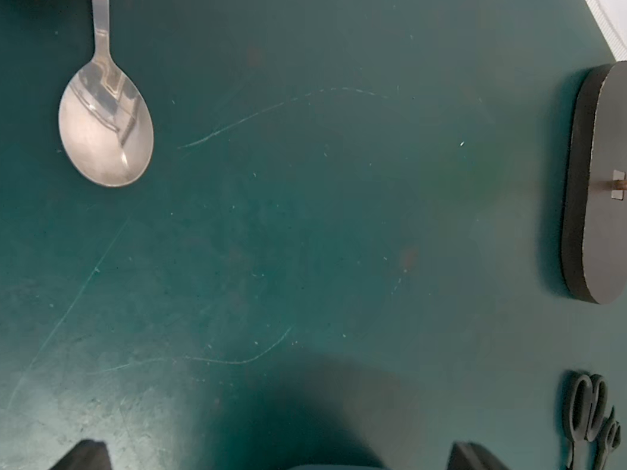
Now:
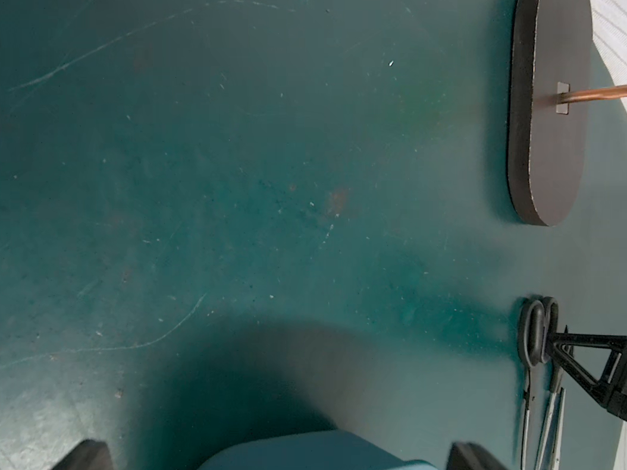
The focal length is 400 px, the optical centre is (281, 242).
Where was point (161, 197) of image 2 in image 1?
[269, 240]
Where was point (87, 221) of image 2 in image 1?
[214, 254]
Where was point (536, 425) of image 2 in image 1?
out of view
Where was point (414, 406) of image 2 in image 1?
hidden
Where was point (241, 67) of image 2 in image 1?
[341, 141]
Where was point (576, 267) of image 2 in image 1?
[626, 348]
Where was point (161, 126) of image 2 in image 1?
[277, 184]
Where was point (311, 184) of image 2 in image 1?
[386, 241]
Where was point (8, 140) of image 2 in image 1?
[171, 186]
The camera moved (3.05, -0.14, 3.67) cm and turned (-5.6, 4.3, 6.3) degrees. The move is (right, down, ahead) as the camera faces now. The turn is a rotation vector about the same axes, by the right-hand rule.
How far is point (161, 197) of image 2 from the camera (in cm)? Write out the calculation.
Same point in image 1: (269, 240)
Lens distortion: small
With the camera's turn undone = (269, 240) rotated by (5.6, -4.3, -6.3) degrees = (236, 204)
Parallax in x = 236 - 161 = 75 px
Pixels from centre = 236 - 281 = -45 px
Depth = (focal length * move right - pixels from centre * move ahead) / parallax = (400 * 3.05 - (-45) * 3.67) / 75 = (1220 - (-165.15)) / 75 = 1385.15 / 75 = 18.5 cm
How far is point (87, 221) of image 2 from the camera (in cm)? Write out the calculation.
Same point in image 1: (214, 254)
Lens distortion: small
With the camera's turn undone = (214, 254) rotated by (5.6, -4.3, -6.3) degrees = (182, 224)
Parallax in x = 182 - 87 = 95 px
Pixels from centre = 182 - 281 = -99 px
Depth = (focal length * move right - pixels from centre * move ahead) / parallax = (400 * 3.05 - (-99) * 3.67) / 95 = (1220 - (-363.33)) / 95 = 1583.33 / 95 = 16.7 cm
